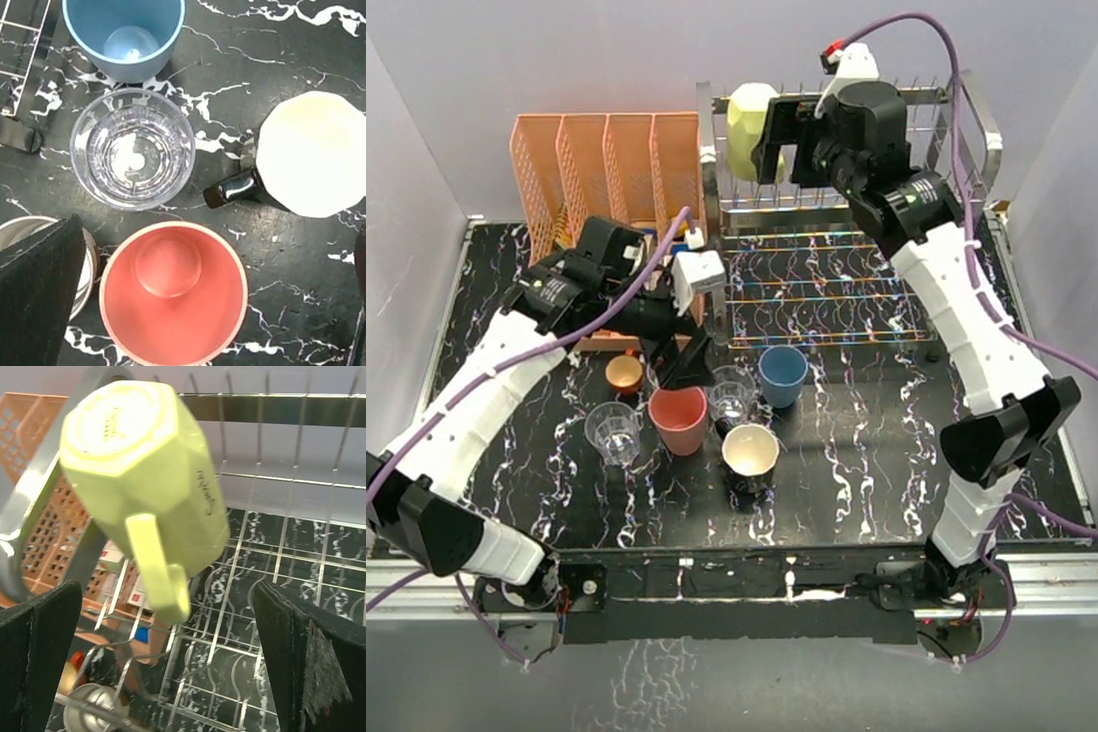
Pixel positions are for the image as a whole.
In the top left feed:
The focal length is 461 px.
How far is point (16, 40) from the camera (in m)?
0.39
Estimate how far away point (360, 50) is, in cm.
43.1
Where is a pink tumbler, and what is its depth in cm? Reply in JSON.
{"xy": [173, 293], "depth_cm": 39.4}
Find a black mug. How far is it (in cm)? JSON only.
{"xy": [316, 152], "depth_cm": 30.4}
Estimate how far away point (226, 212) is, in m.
0.41
